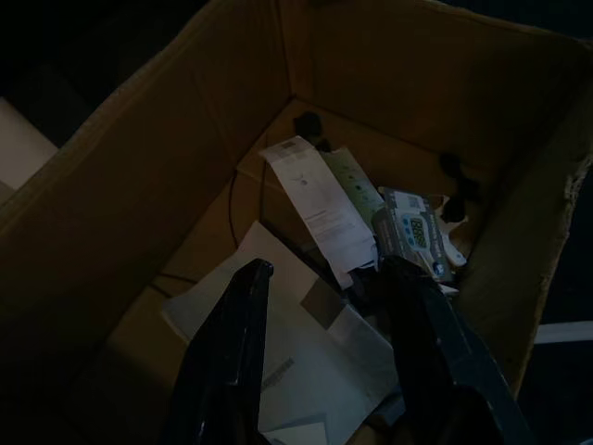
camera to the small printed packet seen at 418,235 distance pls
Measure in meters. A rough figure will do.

0.36 meters

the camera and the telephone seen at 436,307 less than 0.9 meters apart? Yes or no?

I can't find the telephone in this picture.

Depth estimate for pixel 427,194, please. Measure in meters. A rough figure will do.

0.41 meters

